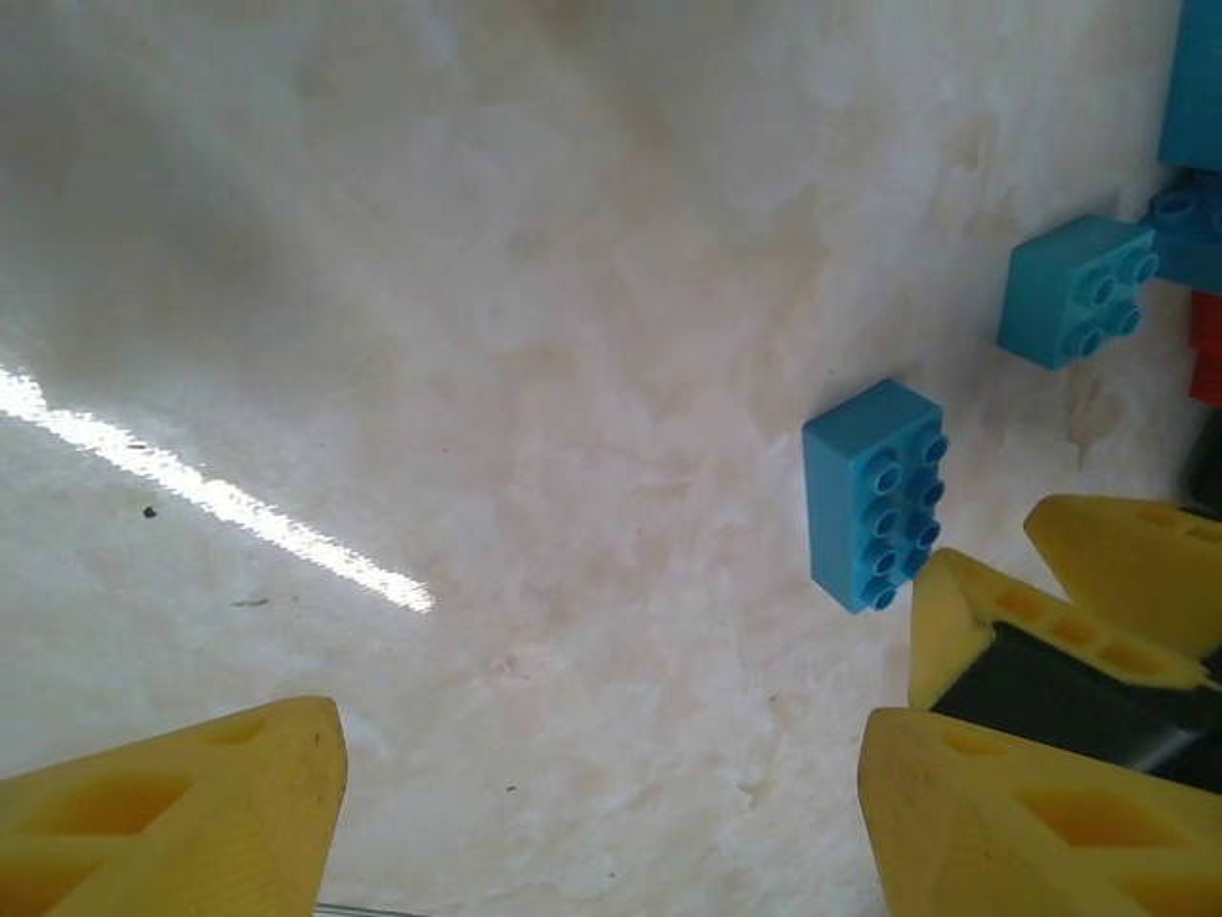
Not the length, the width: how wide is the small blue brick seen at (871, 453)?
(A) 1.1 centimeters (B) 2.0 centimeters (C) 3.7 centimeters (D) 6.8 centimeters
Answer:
(C) 3.7 centimeters
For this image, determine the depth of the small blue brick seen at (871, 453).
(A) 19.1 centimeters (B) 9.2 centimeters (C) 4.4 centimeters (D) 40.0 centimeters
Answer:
(A) 19.1 centimeters
